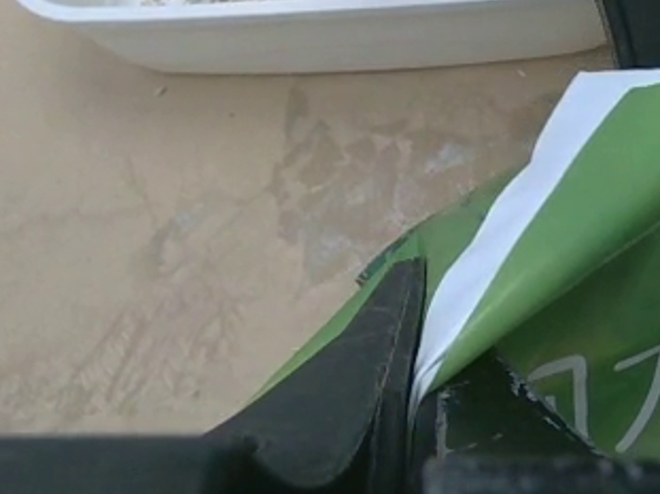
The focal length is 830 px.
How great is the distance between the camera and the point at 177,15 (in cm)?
38.9

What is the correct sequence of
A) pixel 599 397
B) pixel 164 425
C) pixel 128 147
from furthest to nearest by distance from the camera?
pixel 128 147 > pixel 164 425 > pixel 599 397

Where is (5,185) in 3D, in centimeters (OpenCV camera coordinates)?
(-17.4, -3.5, 48.3)

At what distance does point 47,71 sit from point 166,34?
0.131 meters

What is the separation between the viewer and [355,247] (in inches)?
15.95

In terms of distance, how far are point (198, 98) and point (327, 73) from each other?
7.5 cm

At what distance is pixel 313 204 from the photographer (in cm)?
42.2

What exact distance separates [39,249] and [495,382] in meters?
0.401

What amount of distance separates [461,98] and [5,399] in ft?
0.859

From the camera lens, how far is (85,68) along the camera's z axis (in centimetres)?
50.3

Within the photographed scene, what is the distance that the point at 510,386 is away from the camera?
3.60 inches

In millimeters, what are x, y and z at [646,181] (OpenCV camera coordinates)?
(40, -8, 99)

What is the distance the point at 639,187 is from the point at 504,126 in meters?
0.317

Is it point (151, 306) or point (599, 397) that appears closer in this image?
point (599, 397)

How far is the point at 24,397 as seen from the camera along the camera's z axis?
0.425m

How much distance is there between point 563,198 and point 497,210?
11 millimetres

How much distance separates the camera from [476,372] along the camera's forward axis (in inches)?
3.79

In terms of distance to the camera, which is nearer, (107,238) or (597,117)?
(597,117)

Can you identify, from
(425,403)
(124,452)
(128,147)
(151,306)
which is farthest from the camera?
(128,147)

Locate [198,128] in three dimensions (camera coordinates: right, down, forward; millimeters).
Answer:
(-70, -65, 462)

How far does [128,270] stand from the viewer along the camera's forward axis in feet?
1.435

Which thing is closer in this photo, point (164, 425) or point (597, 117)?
point (597, 117)

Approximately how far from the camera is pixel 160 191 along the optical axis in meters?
0.451
